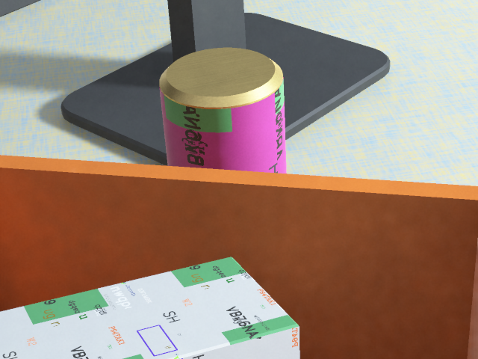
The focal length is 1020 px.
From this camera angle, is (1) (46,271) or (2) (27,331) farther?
(1) (46,271)

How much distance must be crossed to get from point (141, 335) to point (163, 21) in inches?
22.63

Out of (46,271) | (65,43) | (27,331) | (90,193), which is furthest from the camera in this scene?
(65,43)

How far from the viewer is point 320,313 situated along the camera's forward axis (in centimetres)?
47.9

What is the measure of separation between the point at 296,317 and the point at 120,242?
3.57 inches

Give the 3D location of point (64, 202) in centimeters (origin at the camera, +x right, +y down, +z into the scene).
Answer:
(-8.1, 1.1, 47.5)

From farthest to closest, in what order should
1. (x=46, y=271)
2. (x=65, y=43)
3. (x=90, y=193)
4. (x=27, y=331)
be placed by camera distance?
(x=65, y=43)
(x=46, y=271)
(x=90, y=193)
(x=27, y=331)

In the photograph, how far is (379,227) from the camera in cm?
44.6

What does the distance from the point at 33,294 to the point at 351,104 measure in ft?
1.076

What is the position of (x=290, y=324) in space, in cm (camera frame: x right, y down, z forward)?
(1.8, 5.2, 36.8)

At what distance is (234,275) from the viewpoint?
40.3 cm

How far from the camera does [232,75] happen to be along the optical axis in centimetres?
53.4

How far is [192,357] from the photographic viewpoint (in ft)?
1.159

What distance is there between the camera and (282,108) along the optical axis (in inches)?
21.34

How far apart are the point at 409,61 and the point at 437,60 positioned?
0.022 metres

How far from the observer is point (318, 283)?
47.0cm

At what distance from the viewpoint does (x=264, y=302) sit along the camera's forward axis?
1.256 ft

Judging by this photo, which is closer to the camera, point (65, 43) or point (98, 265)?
point (98, 265)

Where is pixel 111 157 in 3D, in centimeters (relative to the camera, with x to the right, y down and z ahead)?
(-8.9, -1.5, 70.9)

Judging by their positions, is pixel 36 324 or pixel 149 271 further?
pixel 149 271

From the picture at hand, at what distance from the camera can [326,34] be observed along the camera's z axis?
2.748ft

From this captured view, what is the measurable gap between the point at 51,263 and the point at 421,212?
182mm

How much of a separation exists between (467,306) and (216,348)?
0.151 meters
